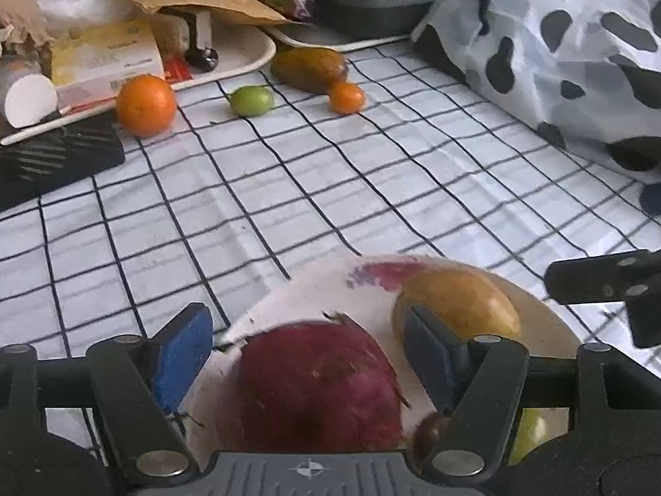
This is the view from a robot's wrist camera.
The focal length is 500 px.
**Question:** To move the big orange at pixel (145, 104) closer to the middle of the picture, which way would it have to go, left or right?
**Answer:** right

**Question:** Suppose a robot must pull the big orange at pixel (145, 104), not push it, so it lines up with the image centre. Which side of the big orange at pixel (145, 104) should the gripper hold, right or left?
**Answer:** right

